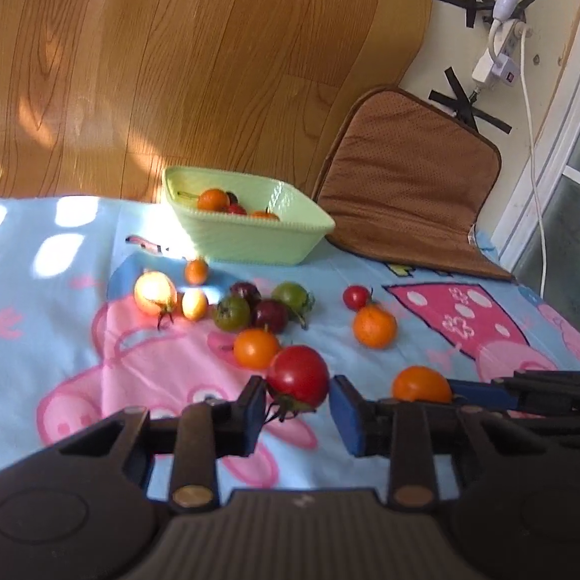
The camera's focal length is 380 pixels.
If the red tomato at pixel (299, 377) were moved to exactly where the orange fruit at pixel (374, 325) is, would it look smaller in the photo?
yes
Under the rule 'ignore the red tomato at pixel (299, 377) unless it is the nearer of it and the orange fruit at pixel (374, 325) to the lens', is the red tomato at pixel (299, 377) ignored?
no
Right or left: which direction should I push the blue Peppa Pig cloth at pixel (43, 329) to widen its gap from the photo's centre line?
left
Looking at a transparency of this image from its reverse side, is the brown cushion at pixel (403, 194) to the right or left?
left
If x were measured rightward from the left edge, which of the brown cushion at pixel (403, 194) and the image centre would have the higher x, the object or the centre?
the object
